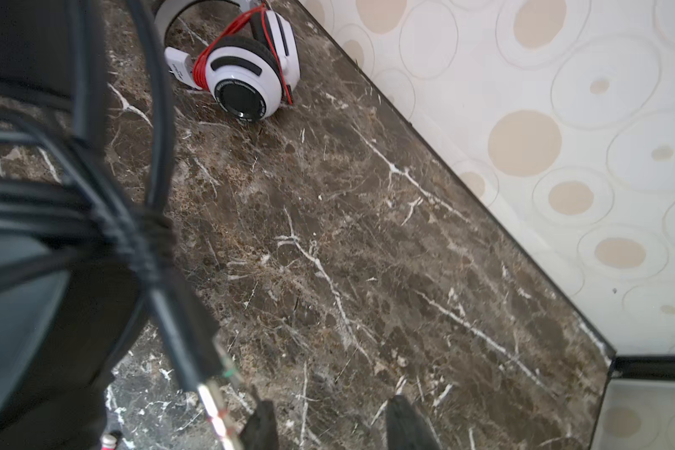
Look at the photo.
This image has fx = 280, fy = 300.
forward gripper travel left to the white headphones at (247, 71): 33.8 cm.
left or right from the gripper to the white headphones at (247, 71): Left.
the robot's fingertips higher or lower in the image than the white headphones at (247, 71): Lower.
